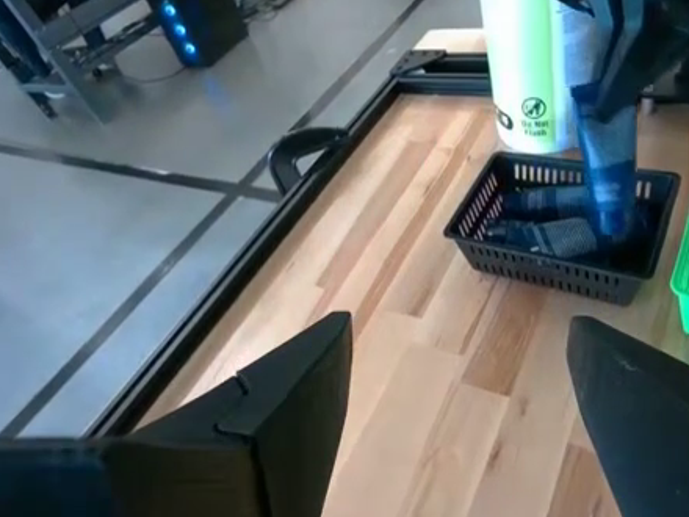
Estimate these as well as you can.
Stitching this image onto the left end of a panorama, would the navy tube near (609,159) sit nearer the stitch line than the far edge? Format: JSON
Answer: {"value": "yes"}
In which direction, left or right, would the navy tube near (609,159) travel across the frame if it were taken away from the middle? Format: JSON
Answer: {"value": "right"}
